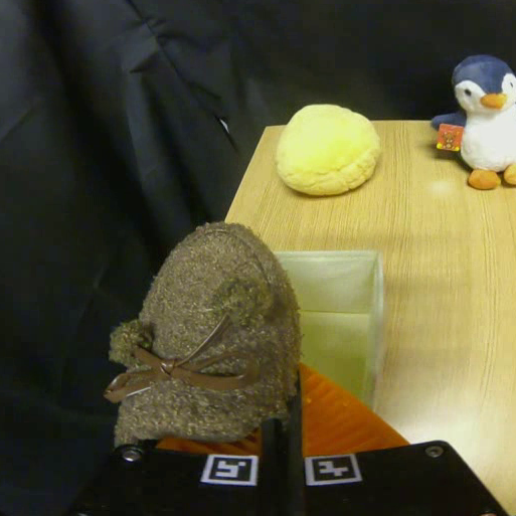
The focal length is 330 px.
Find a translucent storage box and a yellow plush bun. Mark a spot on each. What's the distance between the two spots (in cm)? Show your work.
Translucent storage box: pixel (349, 302), depth ≈ 35.4 cm
Yellow plush bun: pixel (327, 149), depth ≈ 45.7 cm
Offset across the image ≈ 22.7 cm
Depth offset = 45.7 - 35.4 = 10.3 cm
Straight-line distance = sqrt(offset across the image^2 + depth offset^2) = sqrt(22.7^2 + 10.3^2) = 24.9 cm
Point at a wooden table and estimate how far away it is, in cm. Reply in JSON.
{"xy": [511, 313], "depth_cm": 33.1}
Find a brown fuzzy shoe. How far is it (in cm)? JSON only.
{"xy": [210, 338], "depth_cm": 11.2}
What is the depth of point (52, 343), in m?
0.464
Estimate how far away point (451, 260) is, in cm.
40.5
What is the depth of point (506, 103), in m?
0.340
